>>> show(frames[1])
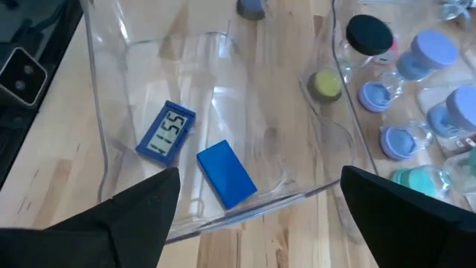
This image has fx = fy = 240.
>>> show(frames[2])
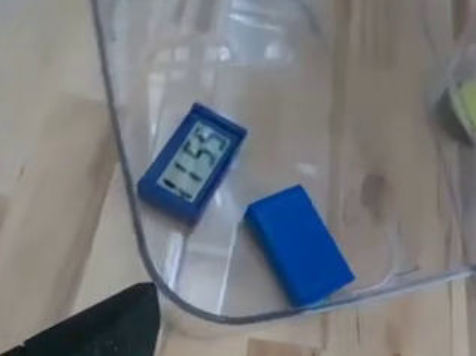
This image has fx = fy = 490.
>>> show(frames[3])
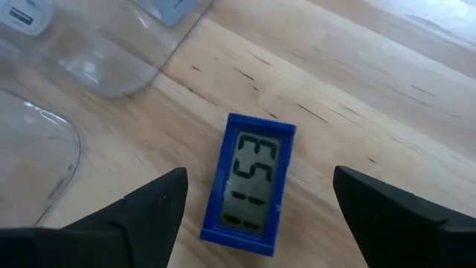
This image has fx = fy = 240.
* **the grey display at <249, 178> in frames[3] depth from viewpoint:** 11.7cm
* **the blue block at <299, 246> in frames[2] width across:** 3.7cm
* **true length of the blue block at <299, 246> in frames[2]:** 6.2cm
